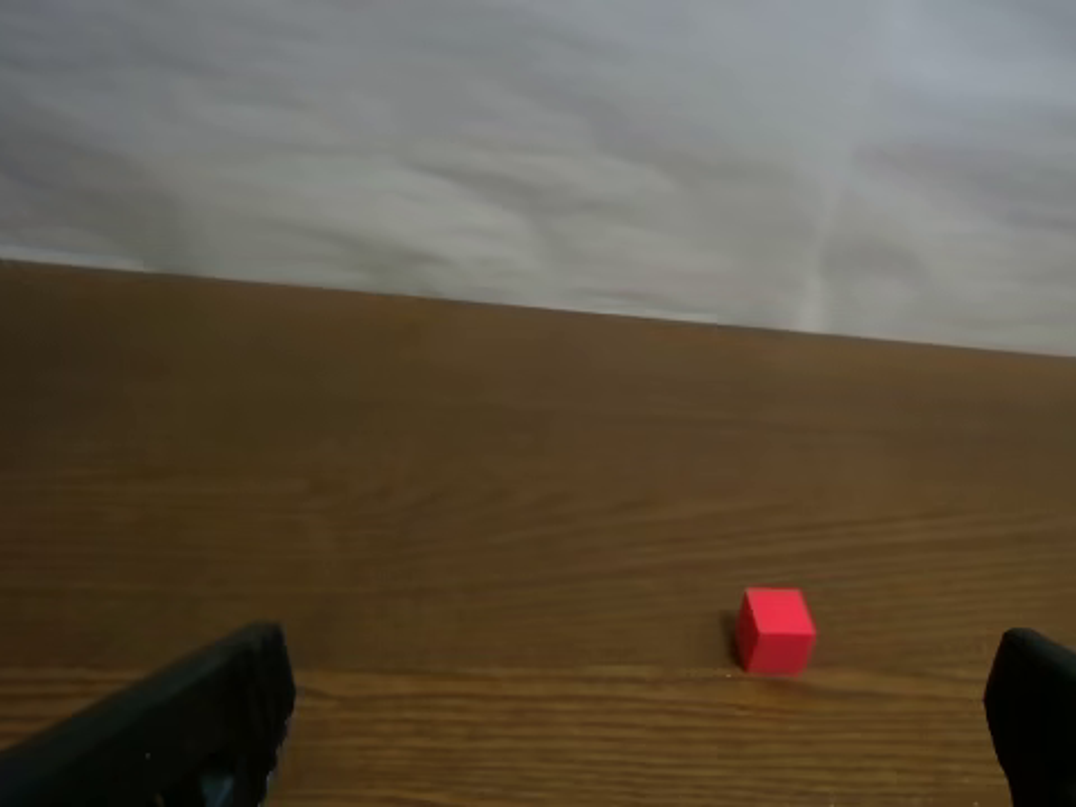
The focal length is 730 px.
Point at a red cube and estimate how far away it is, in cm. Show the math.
Pixel: (772, 628)
Opposite edges: (775, 590), (775, 673)
Span in the image = 673 - 590 = 83 px
Real span: about 3.5 cm
Depth = focal length * real span / span in the image = 730 * 3.5 / 83 = 30.8 cm
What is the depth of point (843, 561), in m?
0.395
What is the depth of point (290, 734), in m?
0.267
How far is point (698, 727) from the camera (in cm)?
29.2
